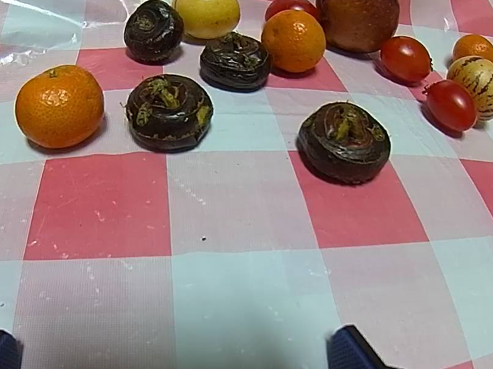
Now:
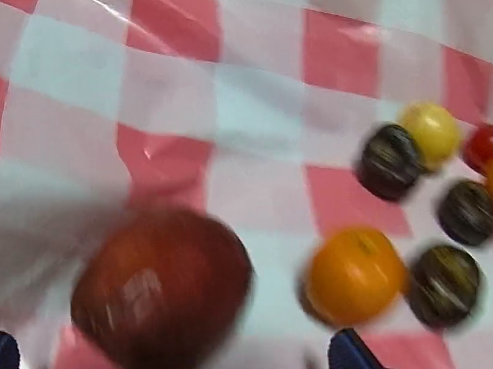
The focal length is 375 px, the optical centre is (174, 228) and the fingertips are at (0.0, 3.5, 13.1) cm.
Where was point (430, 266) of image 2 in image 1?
[140, 93]
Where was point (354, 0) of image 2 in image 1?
out of view
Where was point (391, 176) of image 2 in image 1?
[145, 41]
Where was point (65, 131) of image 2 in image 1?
out of view
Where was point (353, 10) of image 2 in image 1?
out of view
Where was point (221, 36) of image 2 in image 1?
out of view
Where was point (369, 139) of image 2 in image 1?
[131, 17]
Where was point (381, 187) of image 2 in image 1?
[142, 54]
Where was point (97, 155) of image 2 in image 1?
out of view
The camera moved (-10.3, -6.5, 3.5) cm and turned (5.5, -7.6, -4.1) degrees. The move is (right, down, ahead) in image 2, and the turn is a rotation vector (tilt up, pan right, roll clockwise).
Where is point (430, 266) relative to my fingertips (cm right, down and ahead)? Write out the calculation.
Match in image 1: (140, 93)
Lens distortion: too large to triangulate
Depth by eye ≈ 13.7 cm
Right of the camera ≈ 11.4 cm
Down from the camera ≈ 1.7 cm
Offset = (right, down, depth) - fingertips = (11.4, 1.7, 13.7) - (0.0, 3.5, 13.1) = (11.4, -1.8, 0.6) cm
Between the fingers? no
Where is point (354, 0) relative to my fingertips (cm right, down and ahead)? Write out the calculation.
Match in image 1: out of view, so can't triangulate
Depth by eye ≈ 19.8 cm
Right of the camera ≈ 12.3 cm
Down from the camera ≈ -15.5 cm
Offset = (right, down, depth) - fingertips = (12.3, -15.5, 19.8) - (0.0, 3.5, 13.1) = (12.3, -19.0, 6.7) cm
Between the fingers? no
